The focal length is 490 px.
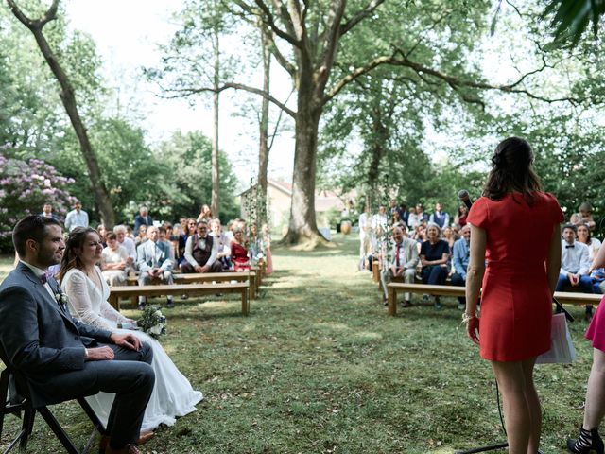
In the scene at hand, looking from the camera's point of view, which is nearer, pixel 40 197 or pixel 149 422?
pixel 149 422

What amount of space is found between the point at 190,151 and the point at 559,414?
42.3 metres

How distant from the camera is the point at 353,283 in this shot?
11.2m

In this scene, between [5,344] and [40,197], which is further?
[40,197]

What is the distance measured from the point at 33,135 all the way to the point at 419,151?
868 inches

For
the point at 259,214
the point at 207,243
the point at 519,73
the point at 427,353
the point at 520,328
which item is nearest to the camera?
the point at 520,328

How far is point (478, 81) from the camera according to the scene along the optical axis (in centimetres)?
1825

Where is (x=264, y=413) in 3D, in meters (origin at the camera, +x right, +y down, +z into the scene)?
(-0.31, 1.53, 4.02)

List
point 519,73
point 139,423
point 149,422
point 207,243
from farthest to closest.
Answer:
point 519,73, point 207,243, point 149,422, point 139,423

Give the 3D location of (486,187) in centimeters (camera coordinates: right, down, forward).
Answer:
(99, -21, 262)

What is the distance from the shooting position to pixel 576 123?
47.2ft

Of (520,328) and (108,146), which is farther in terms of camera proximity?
(108,146)

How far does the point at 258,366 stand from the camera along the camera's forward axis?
520cm

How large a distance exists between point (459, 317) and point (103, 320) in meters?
5.48

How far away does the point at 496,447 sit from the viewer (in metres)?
3.22

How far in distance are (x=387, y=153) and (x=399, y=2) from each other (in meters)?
11.5

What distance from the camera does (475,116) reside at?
1908 centimetres

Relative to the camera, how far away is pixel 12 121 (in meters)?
21.9

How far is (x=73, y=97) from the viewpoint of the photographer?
655 inches

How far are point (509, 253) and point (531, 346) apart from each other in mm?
510

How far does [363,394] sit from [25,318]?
9.41ft

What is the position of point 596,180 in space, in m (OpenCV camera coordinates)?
(7.35, -1.17, 12.20)

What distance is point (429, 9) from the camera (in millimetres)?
16641
